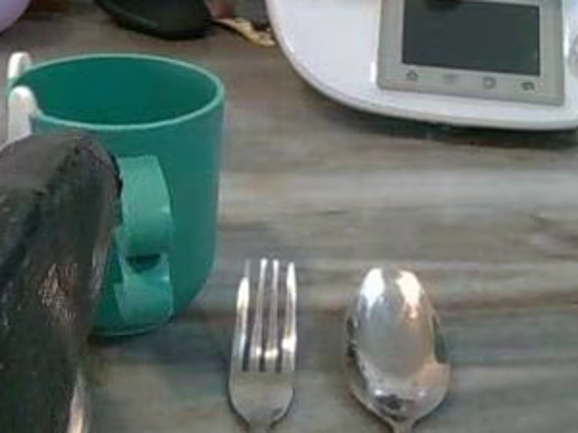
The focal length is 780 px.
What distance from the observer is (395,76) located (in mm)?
493

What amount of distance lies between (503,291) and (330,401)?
0.368ft

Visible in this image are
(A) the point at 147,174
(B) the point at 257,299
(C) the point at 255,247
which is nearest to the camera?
(A) the point at 147,174

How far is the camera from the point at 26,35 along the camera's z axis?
0.63m

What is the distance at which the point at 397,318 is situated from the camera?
0.29 metres

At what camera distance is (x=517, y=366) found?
308mm

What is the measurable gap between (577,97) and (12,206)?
1.556 feet

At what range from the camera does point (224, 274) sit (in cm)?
34.7

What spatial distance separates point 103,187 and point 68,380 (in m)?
0.02

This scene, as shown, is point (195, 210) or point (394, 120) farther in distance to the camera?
point (394, 120)

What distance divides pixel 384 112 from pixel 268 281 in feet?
0.64

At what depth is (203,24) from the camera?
25.89 inches

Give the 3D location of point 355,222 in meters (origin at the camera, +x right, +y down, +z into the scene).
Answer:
(0.033, 0.002, 0.399)

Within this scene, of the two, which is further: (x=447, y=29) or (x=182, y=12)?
(x=182, y=12)

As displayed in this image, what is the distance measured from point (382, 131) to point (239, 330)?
9.73 inches

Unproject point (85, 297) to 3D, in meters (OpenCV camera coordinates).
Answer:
(-0.023, 0.009, 0.090)

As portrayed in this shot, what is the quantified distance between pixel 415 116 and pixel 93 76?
0.24m

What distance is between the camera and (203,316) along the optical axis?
0.32 metres

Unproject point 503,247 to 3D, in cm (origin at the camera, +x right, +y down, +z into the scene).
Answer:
(10.5, 1.5, 38.7)

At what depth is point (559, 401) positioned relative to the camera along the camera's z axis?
29.2 centimetres

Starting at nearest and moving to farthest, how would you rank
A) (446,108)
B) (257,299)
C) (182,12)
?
(257,299)
(446,108)
(182,12)

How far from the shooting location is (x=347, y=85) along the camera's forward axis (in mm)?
492

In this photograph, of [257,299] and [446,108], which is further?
[446,108]
